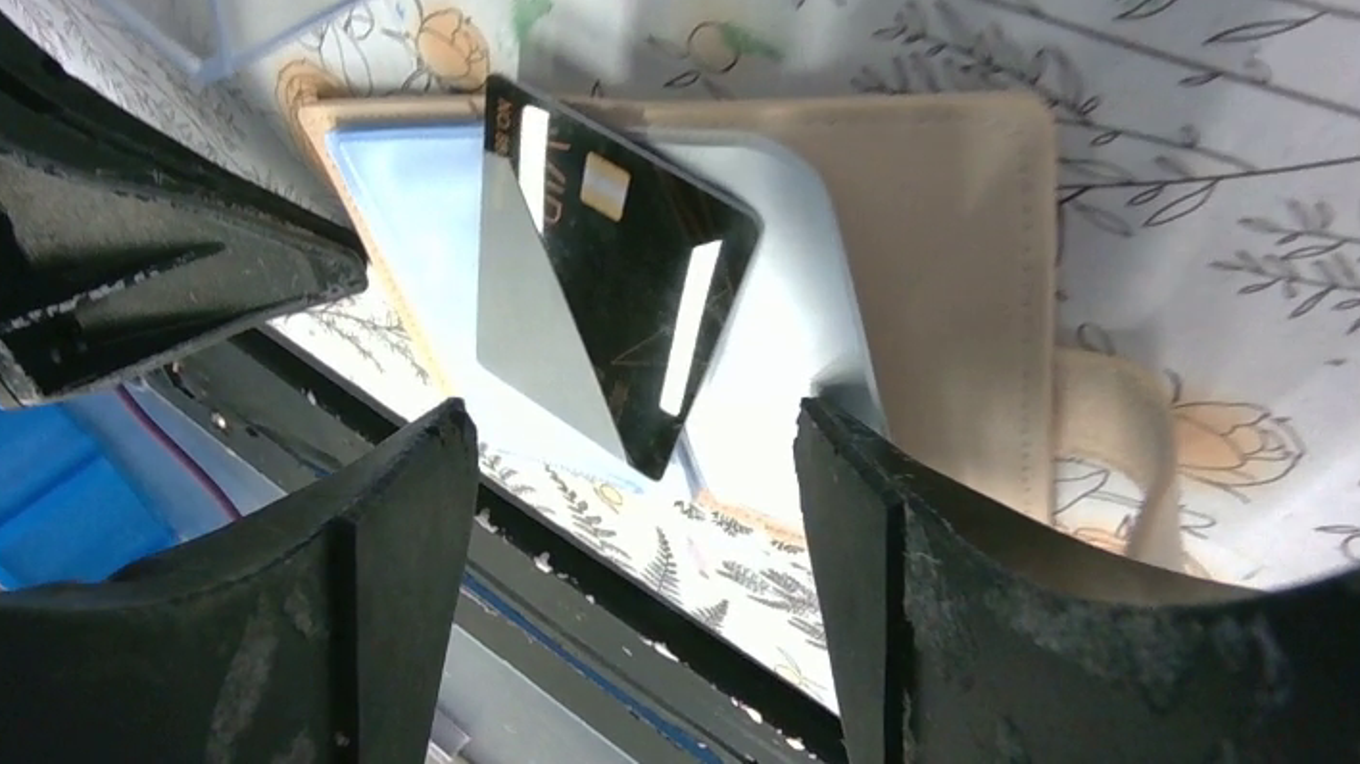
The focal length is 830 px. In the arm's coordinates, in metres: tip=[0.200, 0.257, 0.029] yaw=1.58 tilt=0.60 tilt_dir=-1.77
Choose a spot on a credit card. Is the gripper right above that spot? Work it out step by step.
Credit card: pixel (625, 285)
Spot straight below the gripper: (682, 361)
Error right in the image: about -0.012 m
Error up in the image: about 0.013 m
Image right, in the arm's axes = (cos(yaw), sin(yaw)) = (cos(1.58), sin(1.58)) = (-0.009, 1.000)
Image up, in the arm's axes = (-sin(yaw), cos(yaw)) = (-1.000, -0.009)
Move = error right * image right + error up * image up = -0.012 * (-0.009, 1.000) + 0.013 * (-1.000, -0.009) = (-0.013, -0.012) m
Target = tip + move = (0.200, 0.257) + (-0.013, -0.012) = (0.187, 0.245) m
Length of the move = sqrt((-0.013)^2 + (-0.012)^2) = 0.018 m
Lined up (within 0.02 m)? 0.018 < 0.02, so yes
